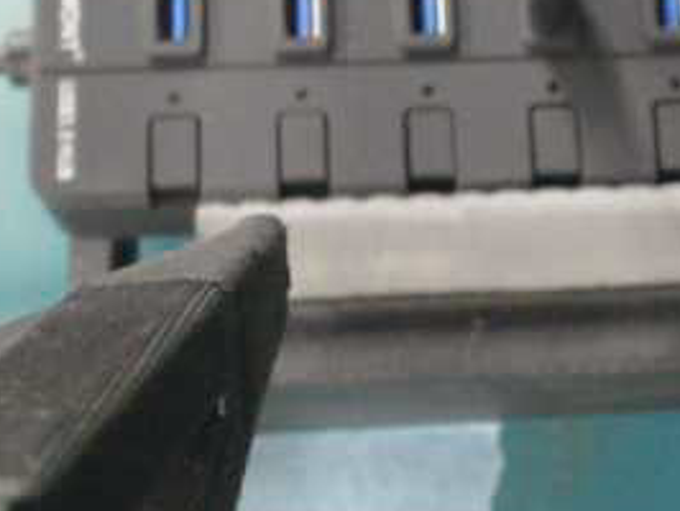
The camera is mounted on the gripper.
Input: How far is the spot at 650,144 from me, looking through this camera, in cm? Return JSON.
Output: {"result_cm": 27}
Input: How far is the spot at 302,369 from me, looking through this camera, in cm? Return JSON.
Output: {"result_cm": 27}
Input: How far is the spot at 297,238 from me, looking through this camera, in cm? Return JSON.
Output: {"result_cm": 27}
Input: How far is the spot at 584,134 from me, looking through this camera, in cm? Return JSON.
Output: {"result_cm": 27}
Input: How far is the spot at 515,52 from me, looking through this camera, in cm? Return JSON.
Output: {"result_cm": 27}
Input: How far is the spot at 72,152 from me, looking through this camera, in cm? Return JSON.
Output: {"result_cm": 27}
